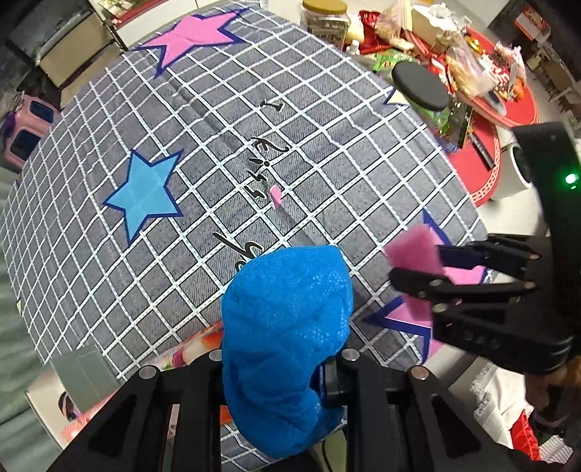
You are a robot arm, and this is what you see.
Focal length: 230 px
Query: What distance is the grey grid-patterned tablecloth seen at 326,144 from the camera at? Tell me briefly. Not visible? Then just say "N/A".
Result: Estimated at 263mm.
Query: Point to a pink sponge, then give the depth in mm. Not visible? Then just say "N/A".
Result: 413,251, 156mm
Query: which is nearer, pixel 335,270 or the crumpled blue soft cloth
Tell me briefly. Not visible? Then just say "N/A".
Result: The closer one is the crumpled blue soft cloth.
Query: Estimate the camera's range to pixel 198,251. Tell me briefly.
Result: The depth is 243mm.
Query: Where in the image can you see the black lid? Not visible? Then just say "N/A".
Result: 420,86
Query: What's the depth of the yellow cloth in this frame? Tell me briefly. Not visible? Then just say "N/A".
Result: N/A
